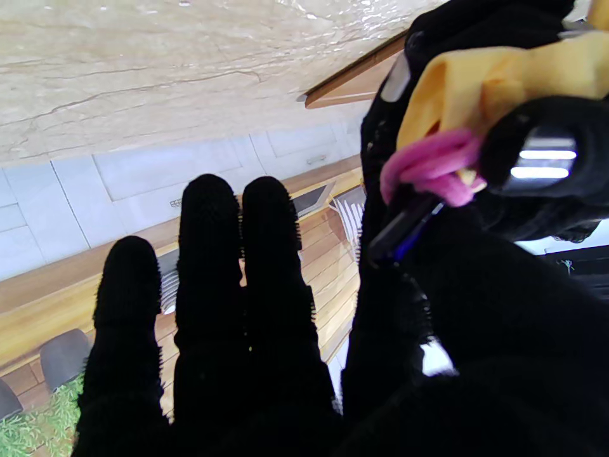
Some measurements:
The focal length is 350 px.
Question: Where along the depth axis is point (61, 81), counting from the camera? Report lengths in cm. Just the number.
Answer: 22.4

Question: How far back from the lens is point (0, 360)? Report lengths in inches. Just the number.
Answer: 12.8

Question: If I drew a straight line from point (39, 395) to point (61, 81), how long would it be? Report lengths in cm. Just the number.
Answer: 32.0

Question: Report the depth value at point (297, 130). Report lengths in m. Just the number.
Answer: 0.795

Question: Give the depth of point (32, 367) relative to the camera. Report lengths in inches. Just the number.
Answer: 13.5

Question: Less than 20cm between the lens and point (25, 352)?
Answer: No.

